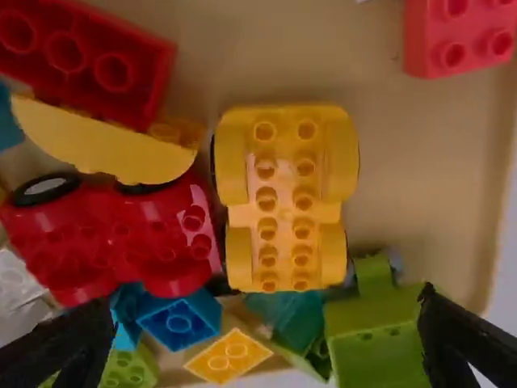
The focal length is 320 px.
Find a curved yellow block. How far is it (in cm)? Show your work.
Pixel: (105, 144)
Endpoints: (25, 132), (195, 158)
Size in the image = √((195 − 25)² + (158 − 132)²) = 172 px
True size ≈ 6.1 cm
Distance from the camera = focal length × true size ÷ size in the image = 320 × 6.1 ÷ 172 = 11.3 cm
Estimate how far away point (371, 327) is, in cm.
14.5
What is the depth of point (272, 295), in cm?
18.3
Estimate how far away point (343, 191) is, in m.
0.135
